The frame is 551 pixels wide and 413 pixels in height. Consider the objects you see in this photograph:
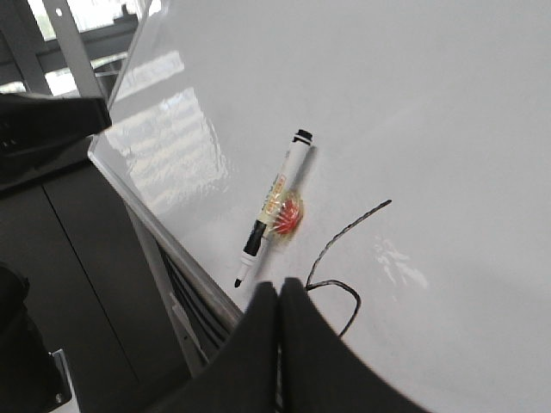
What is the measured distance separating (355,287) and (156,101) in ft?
1.617

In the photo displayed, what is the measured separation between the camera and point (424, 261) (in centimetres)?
25.3

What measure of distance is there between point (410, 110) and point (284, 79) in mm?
159

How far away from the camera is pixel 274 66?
0.431 m

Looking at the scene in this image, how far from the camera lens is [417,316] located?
0.809 ft

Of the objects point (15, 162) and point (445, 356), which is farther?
point (15, 162)

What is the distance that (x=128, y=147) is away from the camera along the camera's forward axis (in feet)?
2.287

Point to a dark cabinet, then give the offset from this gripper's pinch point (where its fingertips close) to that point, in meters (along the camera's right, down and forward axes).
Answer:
[77, 284], offset (-0.486, 0.178, 0.909)

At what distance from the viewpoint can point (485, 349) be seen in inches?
8.45

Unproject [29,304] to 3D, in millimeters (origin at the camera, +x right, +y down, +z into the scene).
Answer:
(-575, 246, 982)

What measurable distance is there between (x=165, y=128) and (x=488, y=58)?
453 millimetres

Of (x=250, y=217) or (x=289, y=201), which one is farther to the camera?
(x=250, y=217)

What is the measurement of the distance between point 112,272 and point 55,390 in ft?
2.095

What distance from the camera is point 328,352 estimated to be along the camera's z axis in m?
0.077

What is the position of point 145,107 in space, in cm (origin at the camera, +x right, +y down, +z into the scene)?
(-21.9, -14.8, 69.3)

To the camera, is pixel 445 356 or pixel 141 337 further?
pixel 141 337

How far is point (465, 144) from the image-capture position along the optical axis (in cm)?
25.3

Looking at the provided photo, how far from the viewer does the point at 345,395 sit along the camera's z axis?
0.063 meters
